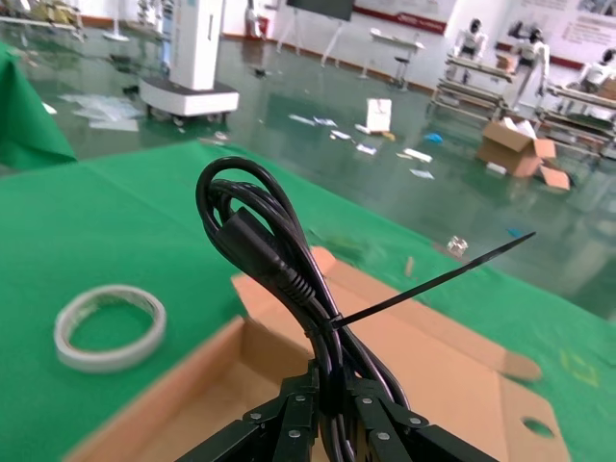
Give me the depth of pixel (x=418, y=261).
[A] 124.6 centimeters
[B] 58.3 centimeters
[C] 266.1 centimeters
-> [B]
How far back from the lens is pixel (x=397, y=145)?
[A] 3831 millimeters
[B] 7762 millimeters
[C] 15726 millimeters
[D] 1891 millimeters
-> [A]
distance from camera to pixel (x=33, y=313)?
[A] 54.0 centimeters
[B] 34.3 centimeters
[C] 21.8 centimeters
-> [B]
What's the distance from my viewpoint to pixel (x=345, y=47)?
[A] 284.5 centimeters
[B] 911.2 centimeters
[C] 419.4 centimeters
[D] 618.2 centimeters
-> [D]
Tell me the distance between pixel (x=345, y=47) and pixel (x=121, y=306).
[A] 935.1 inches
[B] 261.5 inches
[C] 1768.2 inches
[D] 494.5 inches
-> [B]
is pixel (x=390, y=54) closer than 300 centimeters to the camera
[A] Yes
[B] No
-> [B]
